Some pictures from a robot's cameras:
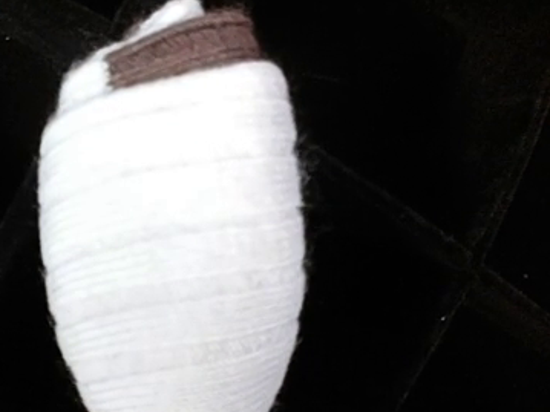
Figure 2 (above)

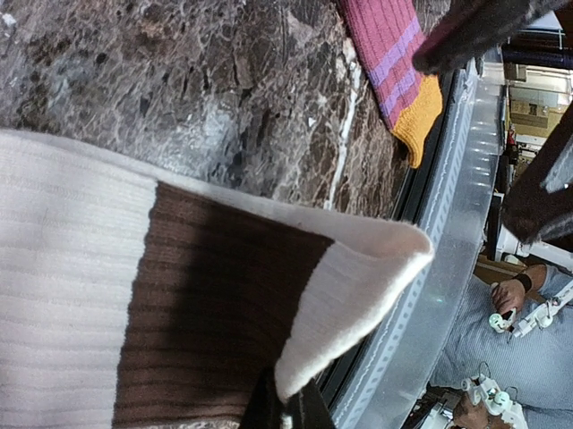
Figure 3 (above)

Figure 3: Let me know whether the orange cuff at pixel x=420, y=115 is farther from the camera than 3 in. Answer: yep
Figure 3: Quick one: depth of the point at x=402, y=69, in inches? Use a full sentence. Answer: Relative to the camera, the point at x=402, y=69 sits at a depth of 5.9 in.
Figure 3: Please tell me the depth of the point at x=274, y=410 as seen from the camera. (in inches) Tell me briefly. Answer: The point at x=274, y=410 sits 2.5 in from the camera.
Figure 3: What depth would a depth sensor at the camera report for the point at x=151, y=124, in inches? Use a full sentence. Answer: The point at x=151, y=124 has a depth from the camera of 2.9 in.
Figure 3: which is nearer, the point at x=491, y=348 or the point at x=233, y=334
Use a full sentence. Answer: For the point at x=491, y=348 versus the point at x=233, y=334, closer to the camera is the point at x=233, y=334.
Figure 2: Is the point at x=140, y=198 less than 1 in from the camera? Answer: nope
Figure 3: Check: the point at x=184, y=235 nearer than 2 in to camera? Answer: nope
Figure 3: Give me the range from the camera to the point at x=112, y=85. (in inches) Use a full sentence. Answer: The distance from the camera to the point at x=112, y=85 is 2.5 in.
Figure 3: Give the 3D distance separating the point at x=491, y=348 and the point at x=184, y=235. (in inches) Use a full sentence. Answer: The straight-line distance between the point at x=491, y=348 and the point at x=184, y=235 is 36.6 in.
